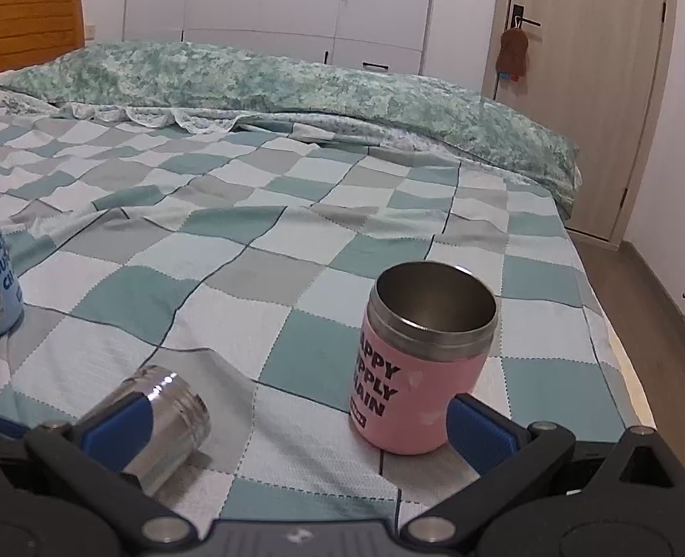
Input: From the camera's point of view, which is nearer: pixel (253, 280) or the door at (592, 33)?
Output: That would be pixel (253, 280).
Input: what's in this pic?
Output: A gripper's-eye view of a bed with a checked cover, with a pink tumbler and a shiny silver cylinder on it and part of a blue item at the left edge.
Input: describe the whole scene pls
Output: The camera looks across a bed covered in a green, grey and white checked spread, with green patterned bedding bunched along the far side. A pink metal-rimmed tumbler stands upright near the gripper, and a silver cylinder lies tilted to its left. White cabinets and a light wood door are in the background.
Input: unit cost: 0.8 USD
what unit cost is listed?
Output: 0.8 USD
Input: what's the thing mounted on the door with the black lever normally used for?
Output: It's a handle, used to open and close the door.
